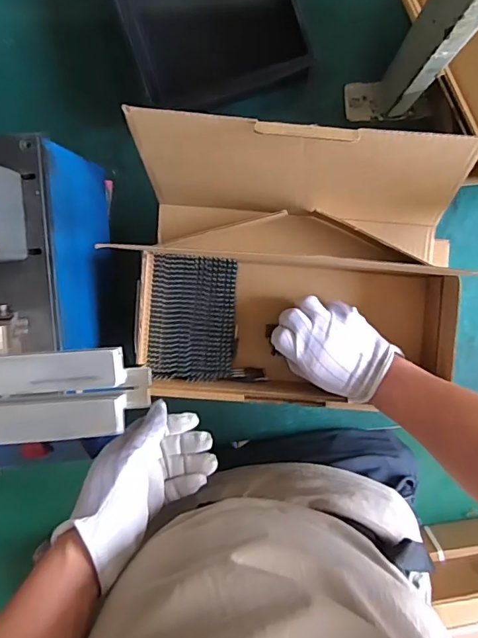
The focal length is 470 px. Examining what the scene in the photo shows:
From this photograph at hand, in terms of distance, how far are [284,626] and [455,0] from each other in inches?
17.49

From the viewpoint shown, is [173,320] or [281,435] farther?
[281,435]

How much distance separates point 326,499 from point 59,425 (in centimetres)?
26.9

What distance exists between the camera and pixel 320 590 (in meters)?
0.34

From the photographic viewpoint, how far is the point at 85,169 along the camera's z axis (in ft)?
1.72

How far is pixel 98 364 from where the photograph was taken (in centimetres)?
32.4

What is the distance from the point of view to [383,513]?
48.1 centimetres

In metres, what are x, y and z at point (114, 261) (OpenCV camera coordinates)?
(-0.149, -0.074, 0.602)

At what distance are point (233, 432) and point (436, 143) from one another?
18.33 inches

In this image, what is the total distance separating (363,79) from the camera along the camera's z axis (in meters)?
0.57

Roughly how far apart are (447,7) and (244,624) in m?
0.45

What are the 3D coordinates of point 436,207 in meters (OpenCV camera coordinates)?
(0.216, -0.123, 0.485)

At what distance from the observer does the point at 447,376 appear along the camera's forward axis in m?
0.49

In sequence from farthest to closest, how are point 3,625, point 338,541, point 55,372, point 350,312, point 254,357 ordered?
point 254,357 > point 350,312 > point 338,541 > point 3,625 > point 55,372

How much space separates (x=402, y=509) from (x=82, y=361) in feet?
1.21

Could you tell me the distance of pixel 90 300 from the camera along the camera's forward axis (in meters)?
0.53

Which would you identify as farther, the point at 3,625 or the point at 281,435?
the point at 281,435

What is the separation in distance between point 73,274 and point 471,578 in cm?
123.0

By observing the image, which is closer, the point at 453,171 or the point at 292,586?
the point at 292,586

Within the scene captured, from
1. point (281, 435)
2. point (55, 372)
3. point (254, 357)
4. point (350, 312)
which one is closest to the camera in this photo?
point (55, 372)

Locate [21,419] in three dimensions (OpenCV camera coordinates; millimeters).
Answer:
(-136, 61, 333)

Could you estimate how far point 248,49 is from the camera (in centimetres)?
57.4

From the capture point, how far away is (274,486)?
49.2 cm
